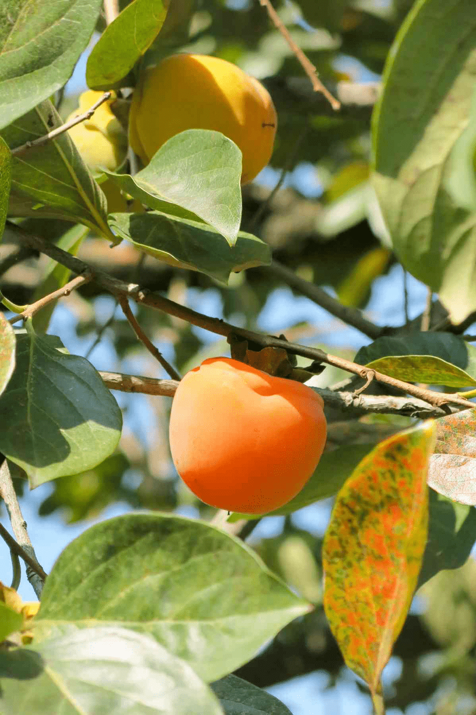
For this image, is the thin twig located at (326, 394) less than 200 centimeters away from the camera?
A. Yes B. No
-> A. Yes
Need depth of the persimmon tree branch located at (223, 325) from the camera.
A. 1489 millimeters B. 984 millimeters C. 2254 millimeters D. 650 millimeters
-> D. 650 millimeters
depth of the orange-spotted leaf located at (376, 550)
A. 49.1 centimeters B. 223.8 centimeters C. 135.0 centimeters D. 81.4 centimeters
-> A. 49.1 centimeters
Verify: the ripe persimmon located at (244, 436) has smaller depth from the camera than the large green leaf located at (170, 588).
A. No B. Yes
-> A. No
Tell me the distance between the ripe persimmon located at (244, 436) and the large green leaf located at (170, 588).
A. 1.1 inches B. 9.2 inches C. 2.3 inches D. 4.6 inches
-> D. 4.6 inches
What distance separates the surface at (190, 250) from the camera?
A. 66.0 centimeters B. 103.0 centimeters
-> A. 66.0 centimeters
